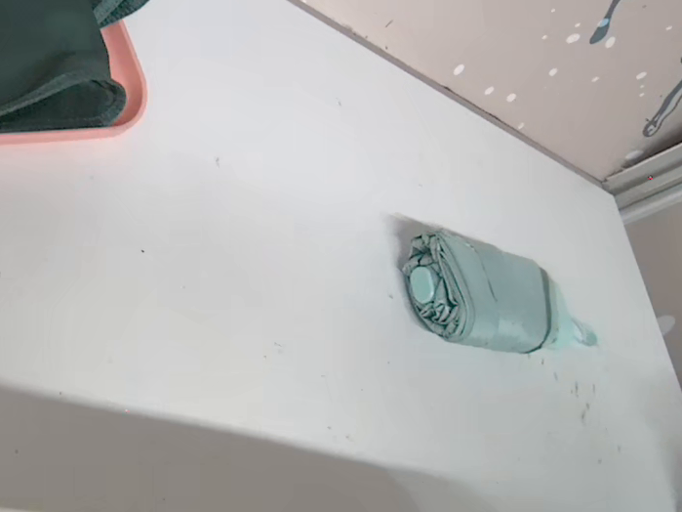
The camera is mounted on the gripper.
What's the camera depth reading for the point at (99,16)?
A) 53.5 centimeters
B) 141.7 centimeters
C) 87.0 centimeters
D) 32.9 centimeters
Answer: D
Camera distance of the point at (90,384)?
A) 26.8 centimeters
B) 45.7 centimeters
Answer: A
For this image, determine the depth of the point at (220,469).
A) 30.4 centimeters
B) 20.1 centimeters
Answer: A
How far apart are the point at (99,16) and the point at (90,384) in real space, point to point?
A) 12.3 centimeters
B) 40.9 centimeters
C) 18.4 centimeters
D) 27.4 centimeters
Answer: C
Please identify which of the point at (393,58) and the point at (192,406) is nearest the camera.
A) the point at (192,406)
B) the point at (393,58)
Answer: A
